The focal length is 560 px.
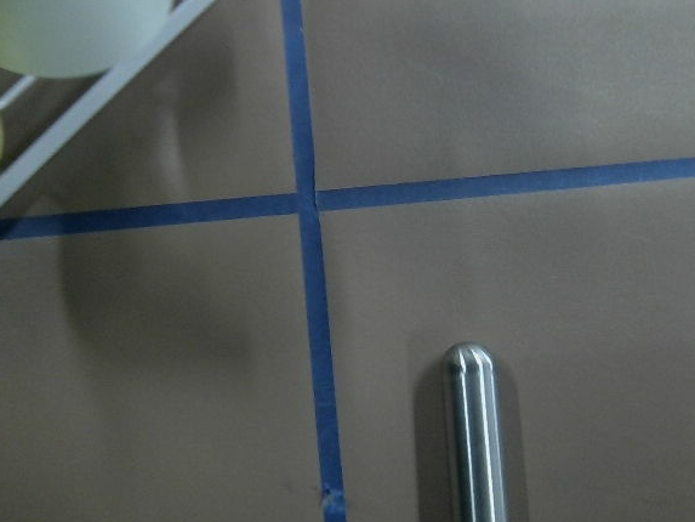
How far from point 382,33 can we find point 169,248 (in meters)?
0.142

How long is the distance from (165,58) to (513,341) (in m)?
0.209

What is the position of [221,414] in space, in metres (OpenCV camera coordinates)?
(-0.056, 0.068, 0.252)

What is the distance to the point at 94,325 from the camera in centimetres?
25.5

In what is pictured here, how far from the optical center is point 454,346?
0.247 meters

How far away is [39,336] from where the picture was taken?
0.834 ft

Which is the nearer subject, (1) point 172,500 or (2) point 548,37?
(1) point 172,500

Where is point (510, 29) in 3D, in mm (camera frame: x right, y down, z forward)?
(78, -111, 270)

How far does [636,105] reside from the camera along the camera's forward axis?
0.877 feet

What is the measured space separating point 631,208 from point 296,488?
200 mm

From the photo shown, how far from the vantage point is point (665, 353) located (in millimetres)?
258

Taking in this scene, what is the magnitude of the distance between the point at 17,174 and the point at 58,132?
0.087 ft

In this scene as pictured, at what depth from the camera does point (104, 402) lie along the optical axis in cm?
25.2

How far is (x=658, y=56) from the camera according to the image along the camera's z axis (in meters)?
0.270

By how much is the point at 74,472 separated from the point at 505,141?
245 mm

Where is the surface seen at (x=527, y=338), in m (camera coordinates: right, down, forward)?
(0.082, 0.035, 0.257)

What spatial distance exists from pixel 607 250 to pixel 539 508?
121 millimetres

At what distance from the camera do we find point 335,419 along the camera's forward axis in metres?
0.253

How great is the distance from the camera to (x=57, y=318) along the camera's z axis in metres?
0.255
